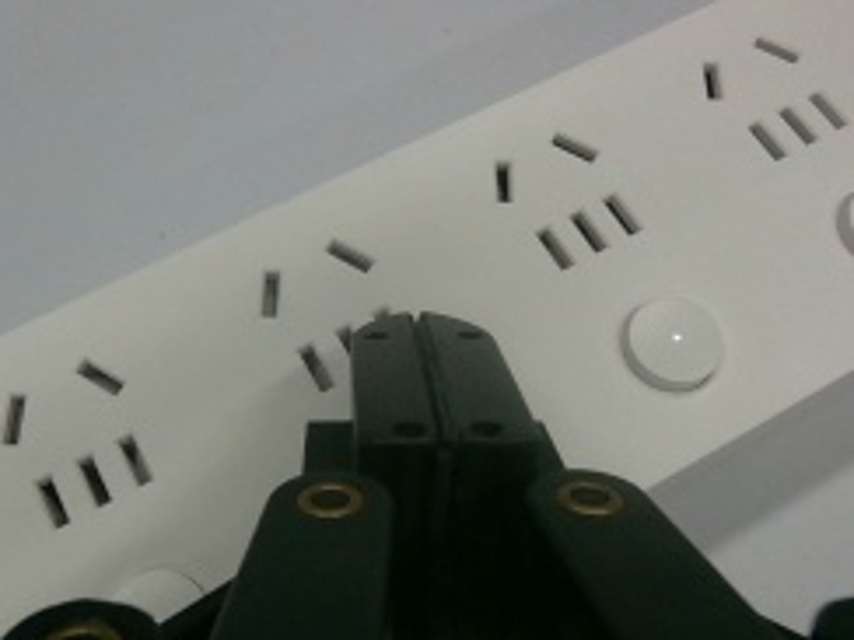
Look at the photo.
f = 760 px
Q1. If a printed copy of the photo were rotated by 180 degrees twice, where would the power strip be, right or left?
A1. right

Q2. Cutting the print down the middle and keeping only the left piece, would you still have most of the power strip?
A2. no

